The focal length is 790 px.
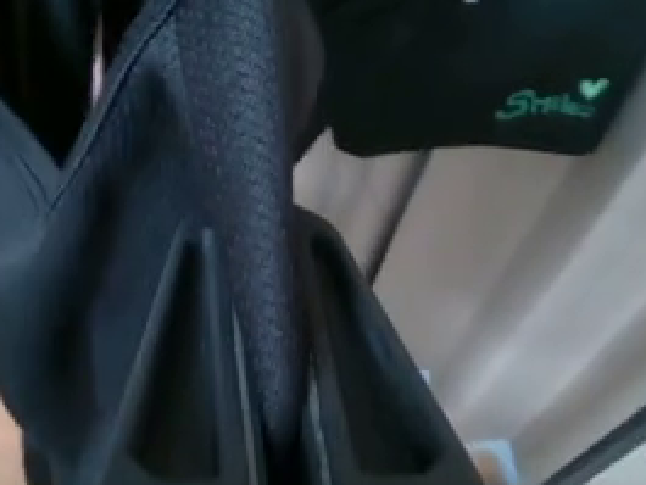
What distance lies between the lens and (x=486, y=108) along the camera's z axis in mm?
776

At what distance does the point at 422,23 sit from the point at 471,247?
465mm

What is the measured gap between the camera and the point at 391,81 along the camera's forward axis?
0.715m

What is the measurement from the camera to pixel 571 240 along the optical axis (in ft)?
3.000

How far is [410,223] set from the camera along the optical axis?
111.7cm

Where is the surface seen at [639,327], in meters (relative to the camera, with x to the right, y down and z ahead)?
(0.342, 0.095, 0.926)

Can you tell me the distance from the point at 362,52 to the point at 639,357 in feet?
1.647

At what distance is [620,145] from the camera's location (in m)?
0.799

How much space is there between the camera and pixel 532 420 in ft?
3.903

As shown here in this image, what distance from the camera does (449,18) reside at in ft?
2.151

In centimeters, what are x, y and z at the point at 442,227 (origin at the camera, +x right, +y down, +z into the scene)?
(15.3, -2.0, 109.7)

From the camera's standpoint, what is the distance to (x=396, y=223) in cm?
109.6

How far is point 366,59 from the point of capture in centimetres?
67.9

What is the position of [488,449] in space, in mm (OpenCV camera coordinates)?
(260, 336, 1318)
